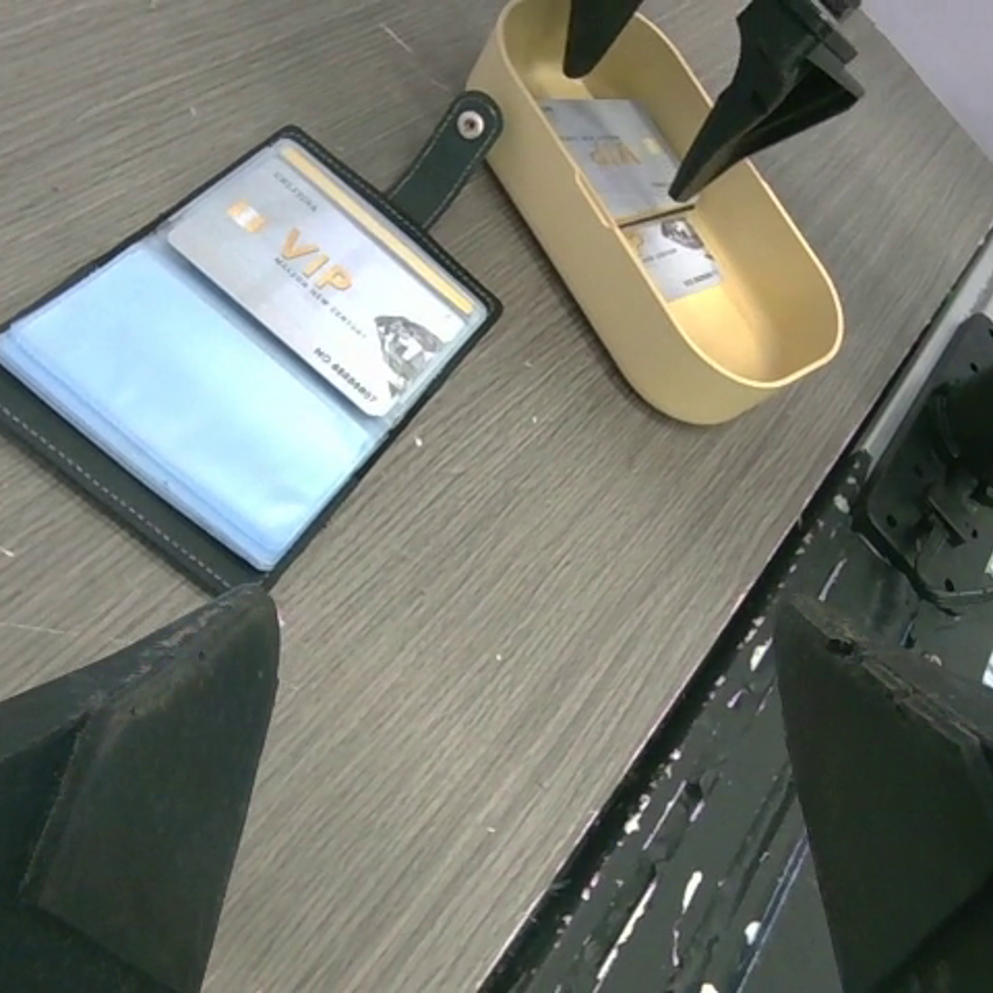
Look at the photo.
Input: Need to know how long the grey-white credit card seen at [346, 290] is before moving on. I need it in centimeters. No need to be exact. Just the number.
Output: 9
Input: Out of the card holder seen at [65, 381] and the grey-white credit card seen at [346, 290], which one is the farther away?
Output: grey-white credit card
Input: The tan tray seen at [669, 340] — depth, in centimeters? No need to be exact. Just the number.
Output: 33
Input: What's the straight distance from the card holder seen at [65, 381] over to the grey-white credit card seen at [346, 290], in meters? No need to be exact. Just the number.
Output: 0.09
